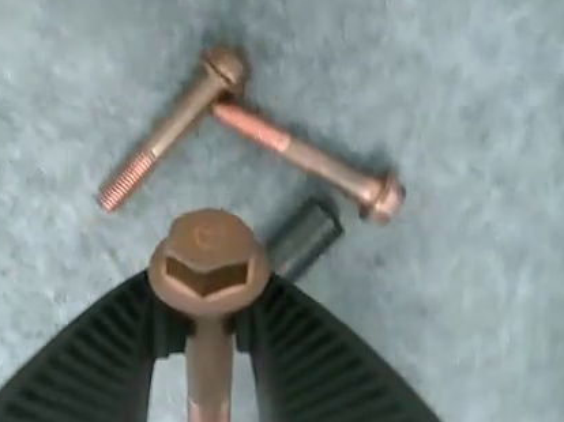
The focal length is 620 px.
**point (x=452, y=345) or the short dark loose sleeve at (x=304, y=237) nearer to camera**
The short dark loose sleeve at (x=304, y=237).

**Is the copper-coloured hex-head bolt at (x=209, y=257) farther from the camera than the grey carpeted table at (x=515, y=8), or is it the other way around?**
The grey carpeted table.

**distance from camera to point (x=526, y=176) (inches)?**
Roughly 9.1 inches.

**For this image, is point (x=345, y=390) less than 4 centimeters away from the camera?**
No.

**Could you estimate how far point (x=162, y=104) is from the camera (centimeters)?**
Roughly 20.5 centimeters.

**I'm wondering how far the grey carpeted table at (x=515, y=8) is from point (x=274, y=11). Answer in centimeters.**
Roughly 7.8 centimeters.

